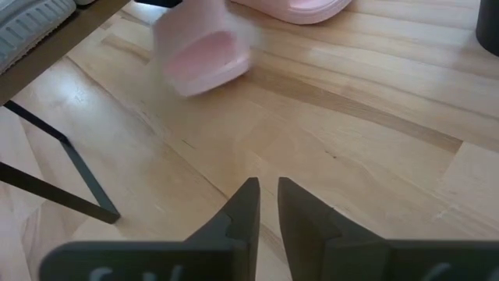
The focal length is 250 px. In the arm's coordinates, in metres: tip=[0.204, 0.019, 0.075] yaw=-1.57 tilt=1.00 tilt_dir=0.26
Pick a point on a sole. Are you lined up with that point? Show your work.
Sole: at (30, 24)
Going straight down, the gripper lands at: (309, 235)
Offset right in the picture ≈ -0.091 m
Offset up in the picture ≈ 0.064 m
Picture right, in the arm's axes = (cos(yaw), sin(yaw)) = (cos(-1.57), sin(-1.57)) = (0.001, -1.000)
Picture up, in the arm's axes = (-sin(yaw), cos(yaw)) = (1.000, 0.001)
Move = offset right × picture right + offset up × picture up = -0.091 × (0.001, -1.000) + 0.064 × (1.000, 0.001) = (0.064, 0.091) m
New position = tip + move = (0.204, 0.019) + (0.064, 0.091) = (0.268, 0.110) m
Length of the move = √(0.064² + 0.091²) = 0.111 m
Lined up (within 0.02 m)? 0.111 ≥ 0.02, so no
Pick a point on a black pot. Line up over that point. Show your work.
Black pot: at (487, 26)
Going straight down, the gripper lands at: (309, 235)
Offset right in the picture ≈ 0.165 m
Offset up in the picture ≈ 0.145 m
Picture right, in the arm's axes = (cos(yaw), sin(yaw)) = (cos(-1.57), sin(-1.57)) = (0.001, -1.000)
Picture up, in the arm's axes = (-sin(yaw), cos(yaw)) = (1.000, 0.001)
Move = offset right × picture right + offset up × picture up = 0.165 × (0.001, -1.000) + 0.145 × (1.000, 0.001) = (0.145, -0.165) m
New position = tip + move = (0.204, 0.019) + (0.145, -0.165) = (0.349, -0.146) m
Length of the move = √(0.145² + (-0.165)²) = 0.220 m
Lined up already (within 0.02 m)? 0.220 ≥ 0.02, so no
